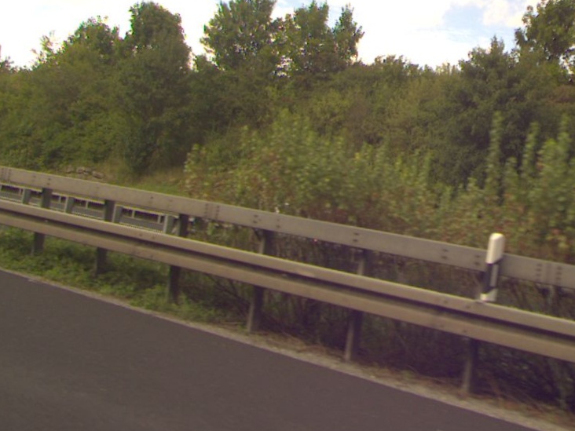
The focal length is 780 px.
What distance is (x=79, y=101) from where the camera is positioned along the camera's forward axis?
54674 mm

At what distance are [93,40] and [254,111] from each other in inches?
763

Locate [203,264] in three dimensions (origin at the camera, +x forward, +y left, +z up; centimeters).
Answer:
(848, 84, -49)

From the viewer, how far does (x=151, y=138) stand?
150ft

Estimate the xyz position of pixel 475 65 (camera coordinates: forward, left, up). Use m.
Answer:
(29.99, -7.44, 5.76)

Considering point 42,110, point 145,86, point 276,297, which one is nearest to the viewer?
point 276,297

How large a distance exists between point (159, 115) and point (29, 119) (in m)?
15.9

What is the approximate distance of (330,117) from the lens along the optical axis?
132ft

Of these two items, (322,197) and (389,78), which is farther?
(389,78)

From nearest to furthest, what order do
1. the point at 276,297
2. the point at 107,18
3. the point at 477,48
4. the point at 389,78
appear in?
the point at 276,297
the point at 477,48
the point at 389,78
the point at 107,18

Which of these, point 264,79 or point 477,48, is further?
point 264,79

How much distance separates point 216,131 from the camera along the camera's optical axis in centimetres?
4572

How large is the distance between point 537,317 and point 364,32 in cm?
4035

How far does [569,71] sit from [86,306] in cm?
3283

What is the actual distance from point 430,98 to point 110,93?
2614 cm

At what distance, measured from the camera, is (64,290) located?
9455 mm

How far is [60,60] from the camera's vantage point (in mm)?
61265

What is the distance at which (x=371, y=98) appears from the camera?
41.3m

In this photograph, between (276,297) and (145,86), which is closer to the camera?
(276,297)

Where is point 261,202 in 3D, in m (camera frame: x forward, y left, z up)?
(9.05, 0.27, 0.14)

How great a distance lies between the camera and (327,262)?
8.40m

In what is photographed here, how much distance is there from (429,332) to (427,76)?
35226mm

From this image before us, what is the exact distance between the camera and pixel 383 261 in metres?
8.37
